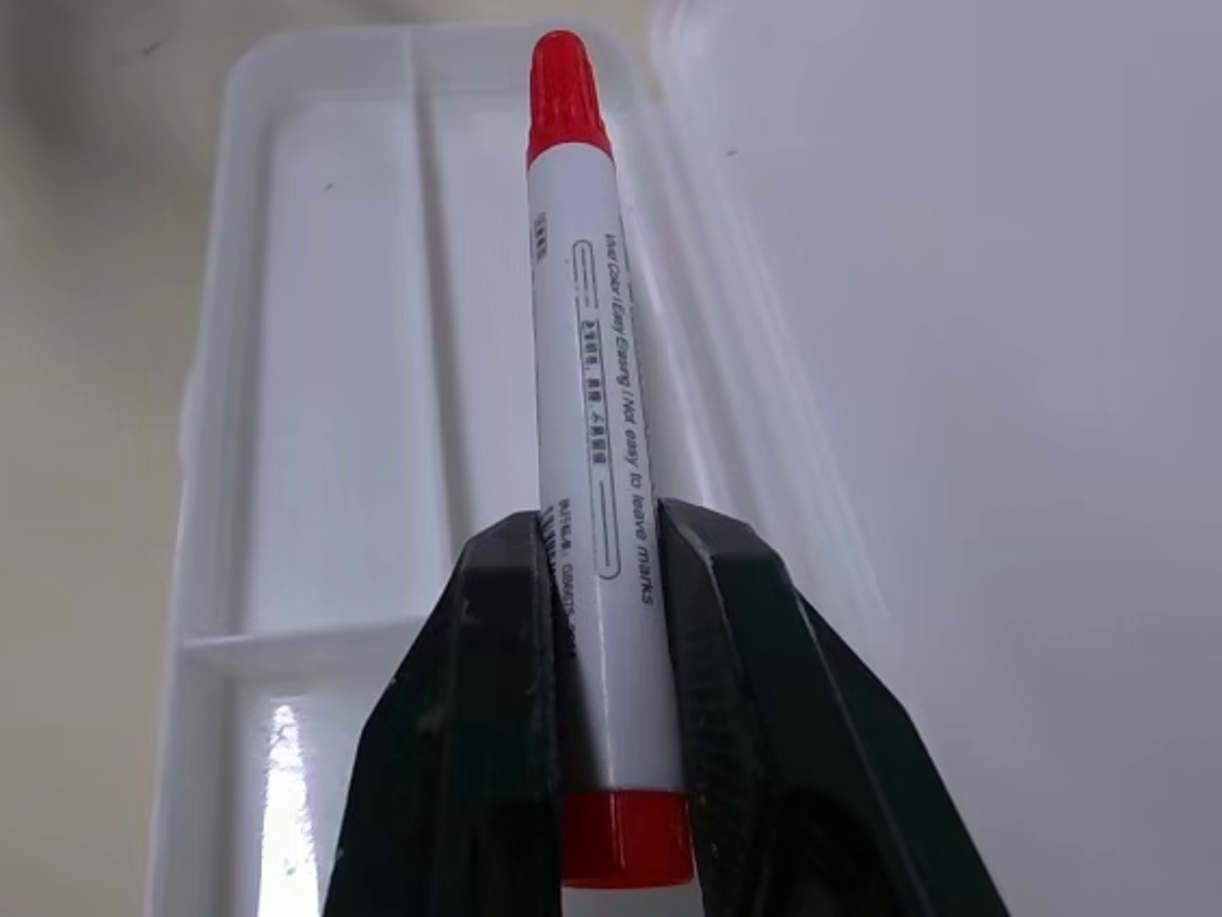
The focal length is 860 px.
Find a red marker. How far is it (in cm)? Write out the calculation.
Pixel: (587, 470)
Opposite edges: (539, 463), (647, 455)
Size in the image = sqrt((647 - 539)^2 + (463 - 455)^2) = 108 px
Real size: about 1.2 cm
Distance from the camera = focal length * real size / size in the image = 860 * 1.2 / 108 = 9.6 cm
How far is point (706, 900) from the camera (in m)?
0.069
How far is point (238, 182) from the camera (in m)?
0.176
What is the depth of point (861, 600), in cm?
13.1
